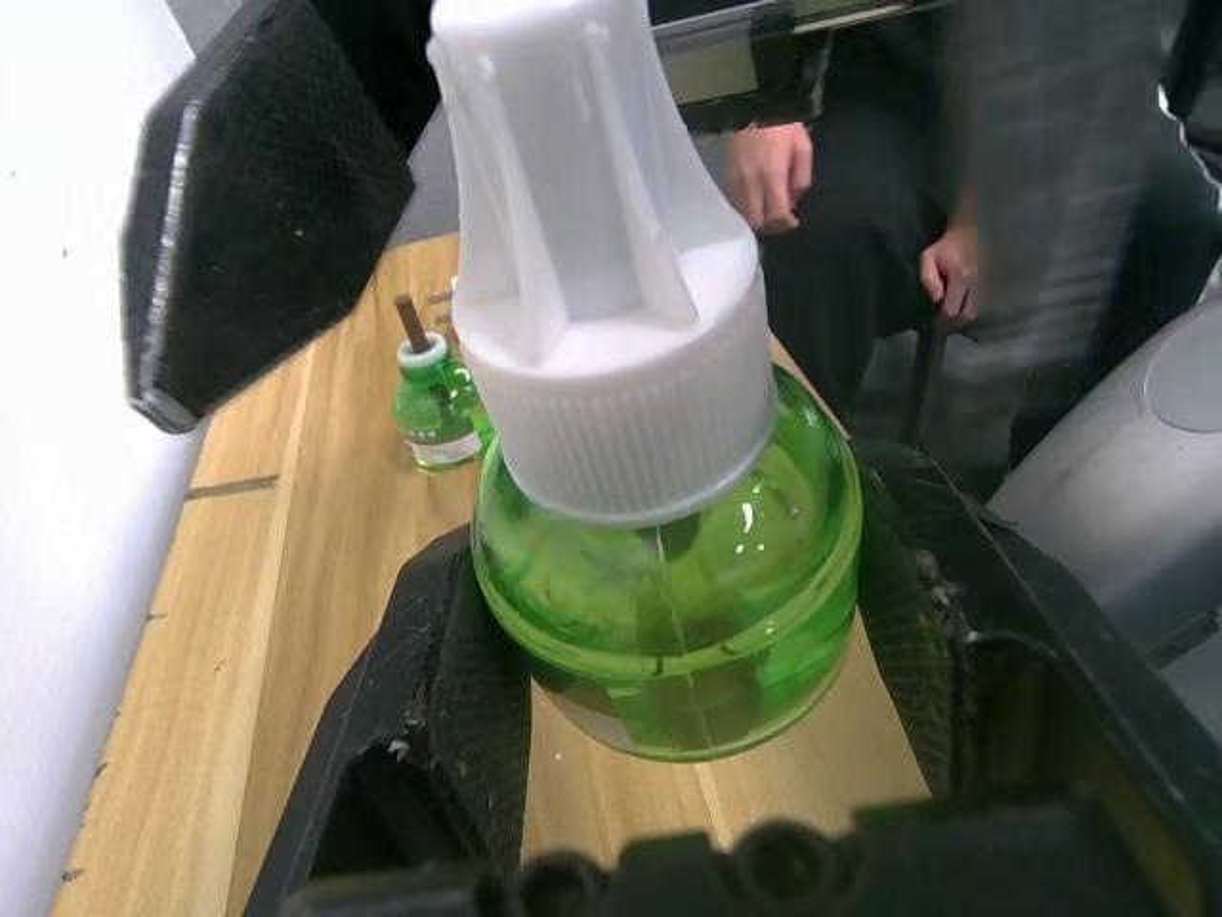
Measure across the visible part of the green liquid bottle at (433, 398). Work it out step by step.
Real span: about 5.5 cm
Endpoints: (410, 344), (461, 463)
Apparent span = sqrt((461 - 410)^2 + (463 - 344)^2) = 129 px
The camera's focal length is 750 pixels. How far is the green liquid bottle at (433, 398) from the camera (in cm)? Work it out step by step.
Depth = focal length * real span / apparent span = 750 * 5.5 / 129 = 32.0 cm
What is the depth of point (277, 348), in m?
0.072
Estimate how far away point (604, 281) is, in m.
0.060
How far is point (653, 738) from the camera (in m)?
0.081
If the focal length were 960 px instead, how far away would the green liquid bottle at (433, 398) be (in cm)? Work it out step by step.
Depth = focal length * real span / apparent span = 960 * 5.5 / 129 = 40.9 cm
